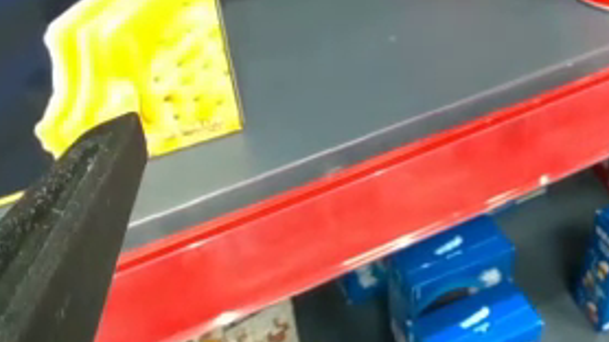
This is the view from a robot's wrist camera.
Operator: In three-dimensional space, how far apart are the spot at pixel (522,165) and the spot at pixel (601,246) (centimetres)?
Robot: 34.2
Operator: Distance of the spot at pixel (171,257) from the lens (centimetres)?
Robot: 26.0
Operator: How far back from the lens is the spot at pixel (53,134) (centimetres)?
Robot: 25.7
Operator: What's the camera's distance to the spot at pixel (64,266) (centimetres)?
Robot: 9.5
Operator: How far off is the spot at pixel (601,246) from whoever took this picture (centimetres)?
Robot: 60.3
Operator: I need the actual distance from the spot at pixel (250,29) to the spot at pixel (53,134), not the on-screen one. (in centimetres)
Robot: 11.8
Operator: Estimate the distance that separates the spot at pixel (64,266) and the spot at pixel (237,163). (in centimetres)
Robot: 18.2
